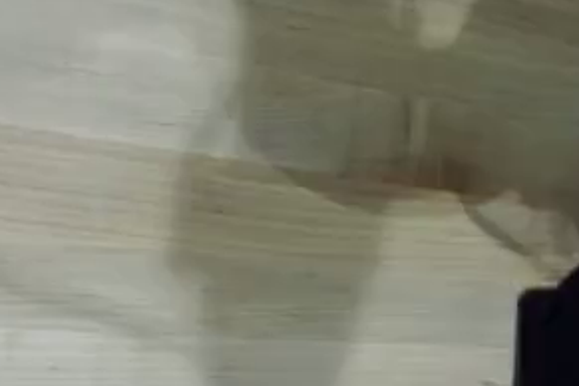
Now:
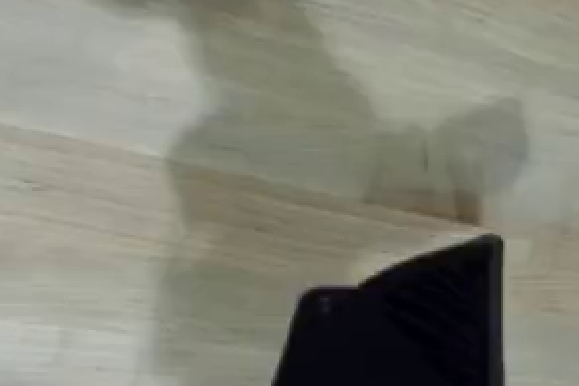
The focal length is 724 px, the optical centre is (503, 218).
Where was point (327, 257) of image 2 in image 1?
[300, 238]
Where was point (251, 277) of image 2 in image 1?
[214, 264]
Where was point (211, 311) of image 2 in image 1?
[172, 302]
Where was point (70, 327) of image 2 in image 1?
[15, 327]
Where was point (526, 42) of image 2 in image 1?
out of view
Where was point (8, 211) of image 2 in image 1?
out of view
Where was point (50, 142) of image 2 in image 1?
out of view
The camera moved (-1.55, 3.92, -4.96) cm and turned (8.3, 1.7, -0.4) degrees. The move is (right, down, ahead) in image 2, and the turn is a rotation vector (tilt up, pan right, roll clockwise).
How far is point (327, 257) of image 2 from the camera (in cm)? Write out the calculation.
Match in image 1: (300, 238)
Lens distortion: small
Without the rotation = (300, 238) rotated by (-8.3, -1.7, 0.4) degrees = (273, 343)
Parallax in y = 343 − 257 = 86 px
Pixels from centre = 343 − 218 = 125 px
Depth = (focal length × move down − pixels from centre × move ahead) / parallax = (724 × 3.92 − 125 × (-4.96)) / 86 = (2838.08 − (-620)) / 86 = 3458.08 / 86 = 40.2 cm
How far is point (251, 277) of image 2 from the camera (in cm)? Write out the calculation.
Match in image 1: (214, 264)
Lens distortion: small
Without the rotation = (214, 264) rotated by (-8.3, -1.7, 0.4) degrees = (182, 370)
Parallax in y = 370 − 277 = 93 px
Pixels from centre = 370 − 218 = 152 px
Depth = (focal length × move down − pixels from centre × move ahead) / parallax = (724 × 3.92 − 152 × (-4.96)) / 93 = (2838.08 − (-753.92)) / 93 = 3592 / 93 = 38.6 cm
